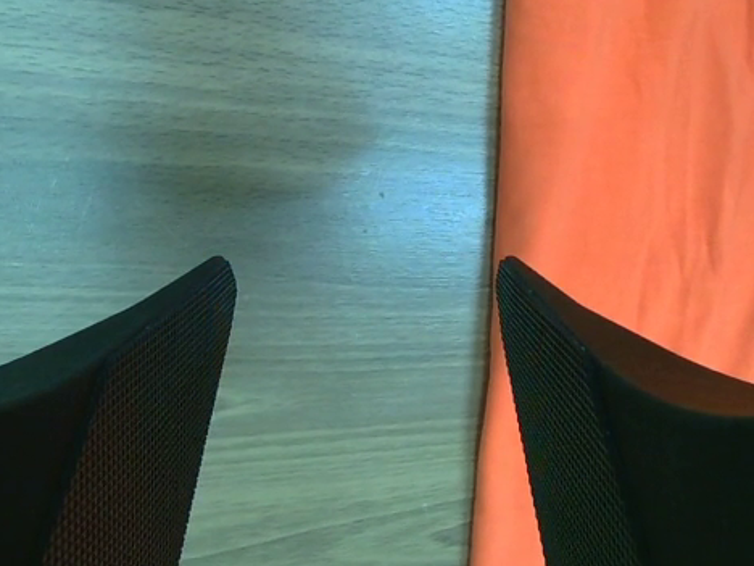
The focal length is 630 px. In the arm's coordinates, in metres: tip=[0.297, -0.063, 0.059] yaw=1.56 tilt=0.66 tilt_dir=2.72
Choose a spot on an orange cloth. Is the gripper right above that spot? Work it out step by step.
Orange cloth: pixel (700, 152)
Spot straight below the gripper: (320, 198)
Gap right in the picture ~ 0.144 m
Gap up in the picture ~ 0.004 m
Picture right, in the arm's axes = (cos(yaw), sin(yaw)) = (cos(1.56), sin(1.56)) = (0.011, 1.000)
Picture up, in the arm's axes = (-sin(yaw), cos(yaw)) = (-1.000, 0.011)
Move = gap right * picture right + gap up * picture up = 0.144 * (0.011, 1.000) + 0.004 * (-1.000, 0.011) = (-0.002, 0.144) m
New position = tip + move = (0.297, -0.063) + (-0.002, 0.144) = (0.295, 0.081) m
Length of the move = sqrt((-0.002)**2 + 0.144**2) = 0.144 m
Lined up (within 0.02 m)? 0.144 >= 0.02, so no
